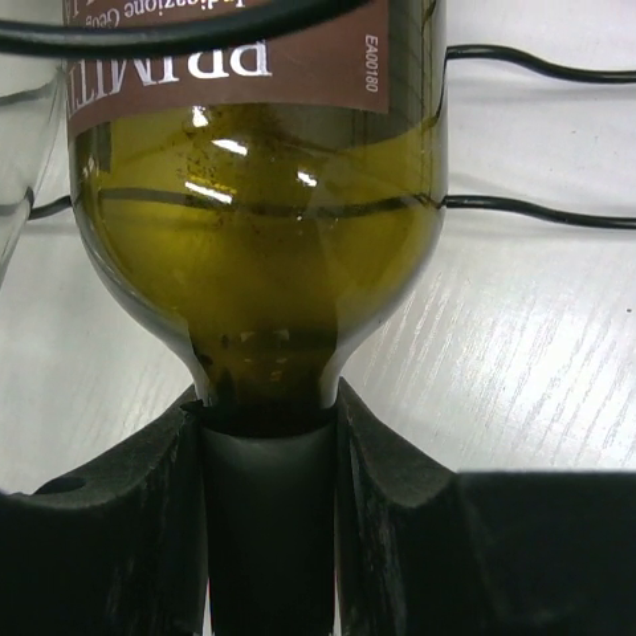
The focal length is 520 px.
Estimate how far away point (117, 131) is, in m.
0.080
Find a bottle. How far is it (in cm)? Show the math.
Pixel: (259, 184)
Opposite edges: (254, 42), (271, 434)
Apparent size = √((271 - 254)² + (434 - 42)²) = 392 px
Real size ≈ 6.4 cm
Depth = focal length × real size / apparent size = 520 × 6.4 / 392 = 8.5 cm
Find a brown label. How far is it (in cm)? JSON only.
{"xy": [326, 65], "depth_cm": 7.2}
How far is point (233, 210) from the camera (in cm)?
7.9
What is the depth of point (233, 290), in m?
0.084
